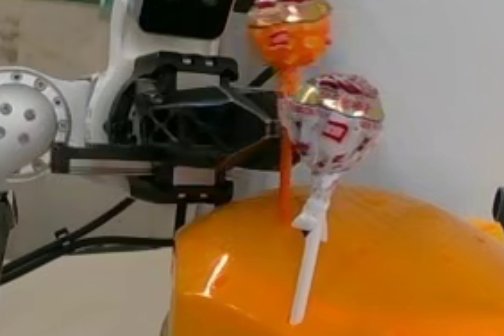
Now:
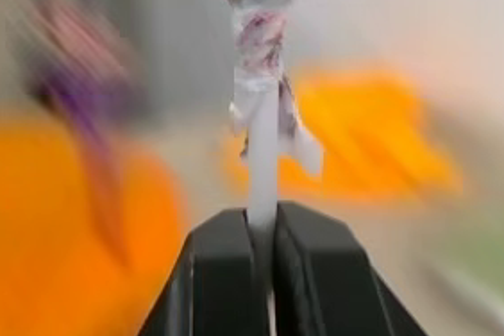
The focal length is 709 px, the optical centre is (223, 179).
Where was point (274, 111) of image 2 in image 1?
moved
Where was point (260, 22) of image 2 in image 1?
moved
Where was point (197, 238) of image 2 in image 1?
on the gripper
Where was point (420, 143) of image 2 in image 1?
out of view
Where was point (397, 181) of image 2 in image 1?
out of view
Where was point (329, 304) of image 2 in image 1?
on the gripper
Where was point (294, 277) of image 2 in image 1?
on the gripper
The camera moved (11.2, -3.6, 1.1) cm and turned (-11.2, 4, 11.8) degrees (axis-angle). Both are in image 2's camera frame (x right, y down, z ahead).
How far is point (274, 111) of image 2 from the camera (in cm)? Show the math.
Same point in image 1: it moved, so can't triangulate
Estimated depth ~ 10.3 cm
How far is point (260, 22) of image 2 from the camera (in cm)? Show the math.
Same point in image 1: it moved, so can't triangulate
Estimated depth ~ 10.6 cm
